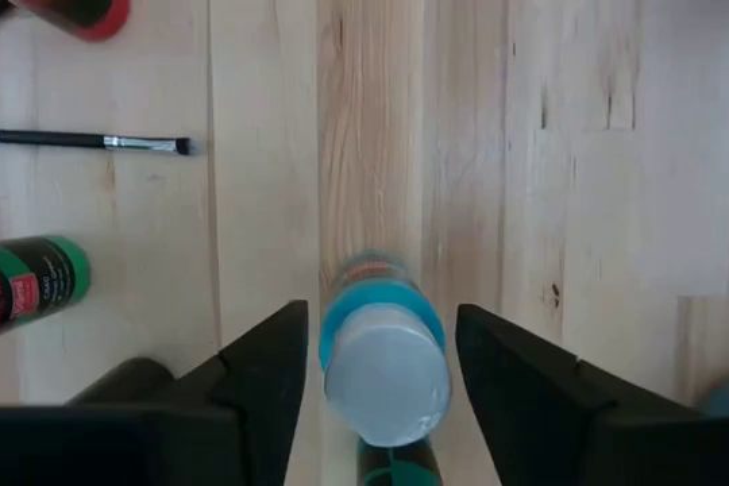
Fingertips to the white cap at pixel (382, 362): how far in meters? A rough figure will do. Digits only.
0.02
